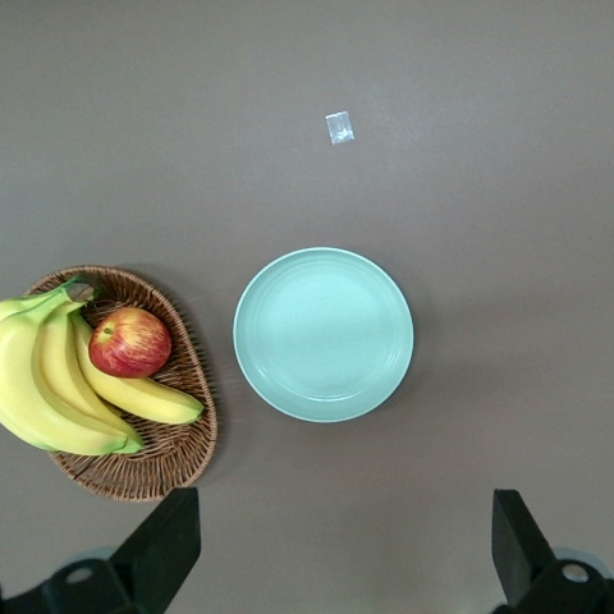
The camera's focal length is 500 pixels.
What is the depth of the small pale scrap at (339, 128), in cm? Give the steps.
Actual size ≈ 3.2 cm
Edges: (335, 113), (344, 142)
Apparent size = √((344 − 335)² + (142 − 113)²) = 30 px
Depth = focal length × actual size / apparent size = 500 × 3.2 / 30 = 53.3 cm
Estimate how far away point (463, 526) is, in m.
0.61
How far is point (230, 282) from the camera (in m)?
0.56
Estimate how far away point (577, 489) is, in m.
0.60
